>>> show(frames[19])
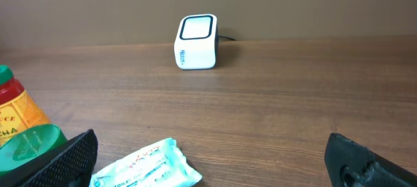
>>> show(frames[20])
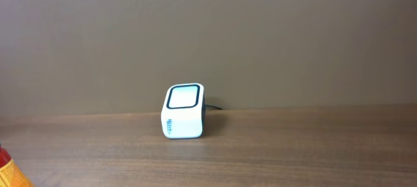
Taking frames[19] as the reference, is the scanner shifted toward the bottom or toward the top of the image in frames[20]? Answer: toward the bottom
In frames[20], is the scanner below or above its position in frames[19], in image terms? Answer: below
